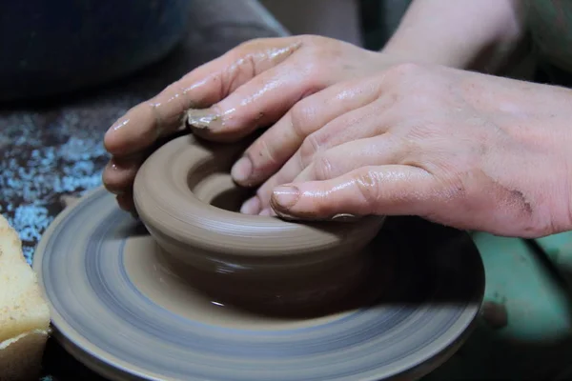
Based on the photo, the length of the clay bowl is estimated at 11.5cm.
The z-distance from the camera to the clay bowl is 41.6cm.
